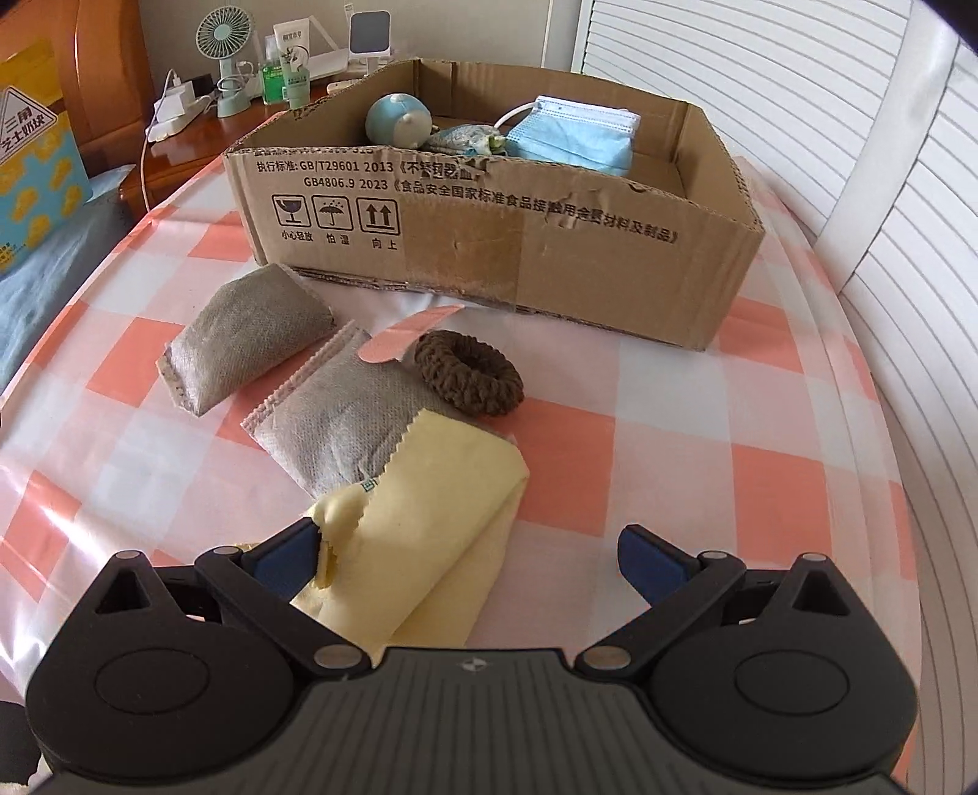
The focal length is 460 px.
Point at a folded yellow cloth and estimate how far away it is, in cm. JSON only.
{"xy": [427, 550], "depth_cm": 12.4}
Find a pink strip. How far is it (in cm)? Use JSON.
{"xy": [403, 333], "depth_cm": 18.9}
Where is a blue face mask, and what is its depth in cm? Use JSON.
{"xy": [574, 138], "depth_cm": 25.5}
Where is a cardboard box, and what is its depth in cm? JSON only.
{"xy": [611, 257], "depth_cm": 17.8}
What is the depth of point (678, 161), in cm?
31.6
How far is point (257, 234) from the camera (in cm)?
21.5
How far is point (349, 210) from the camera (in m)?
0.191
